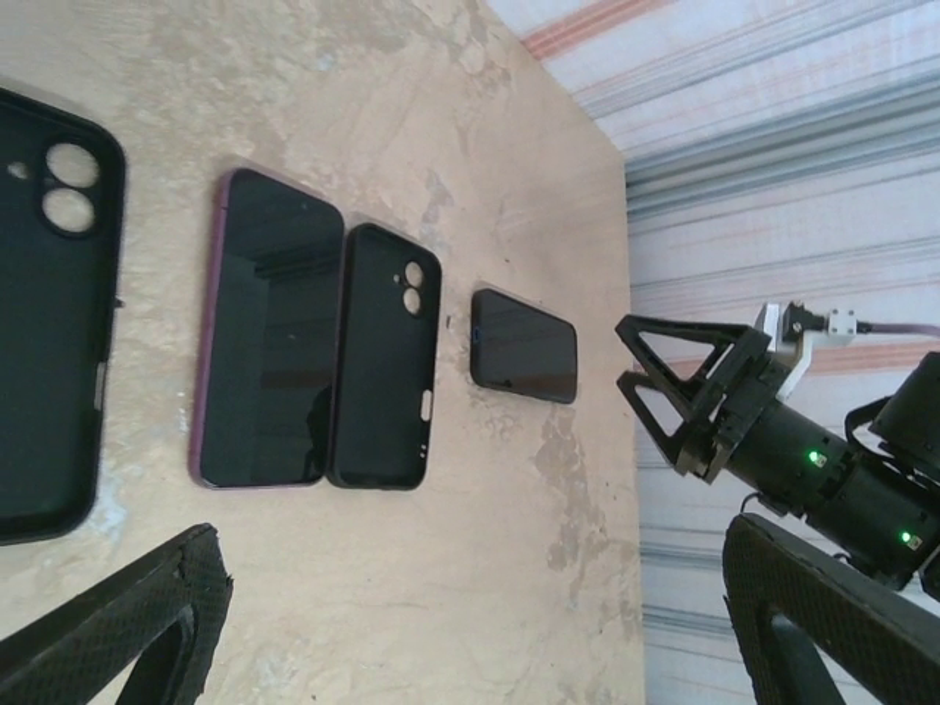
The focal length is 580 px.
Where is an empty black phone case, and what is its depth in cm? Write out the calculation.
Pixel: (44, 325)
Opposite edges: (62, 110), (62, 532)
Size in pixels = 532 − 110 = 422 px
True size ≈ 15.1 cm
Depth = focal length × true size ÷ size in pixels = 580 × 15.1 ÷ 422 = 20.8 cm
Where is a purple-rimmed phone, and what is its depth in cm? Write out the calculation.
Pixel: (266, 331)
Opposite edges: (256, 486), (285, 184)
Size in pixels = √((285 − 256)² + (486 − 184)²) = 303 px
True size ≈ 14.7 cm
Depth = focal length × true size ÷ size in pixels = 580 × 14.7 ÷ 303 = 28.1 cm
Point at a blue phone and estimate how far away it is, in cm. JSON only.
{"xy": [525, 345], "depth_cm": 46.1}
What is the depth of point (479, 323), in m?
0.416
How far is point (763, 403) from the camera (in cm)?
33.5
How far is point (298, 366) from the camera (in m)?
0.284
